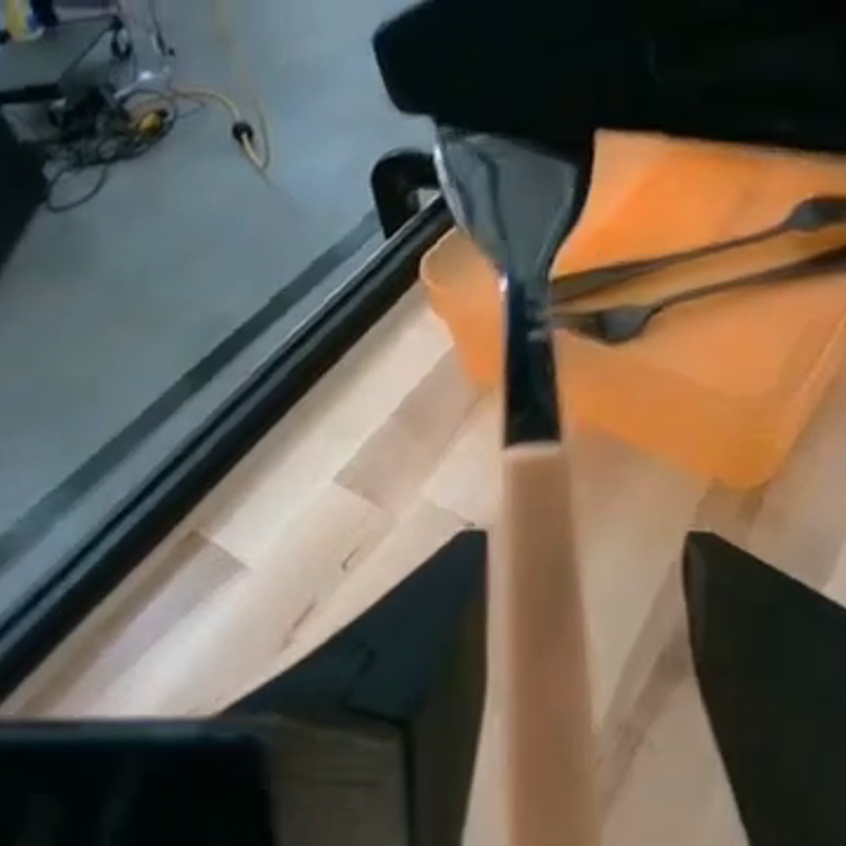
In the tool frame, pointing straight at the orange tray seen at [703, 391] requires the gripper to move down.
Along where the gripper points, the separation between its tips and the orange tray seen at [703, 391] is 0.180 m.
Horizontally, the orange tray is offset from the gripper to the right.
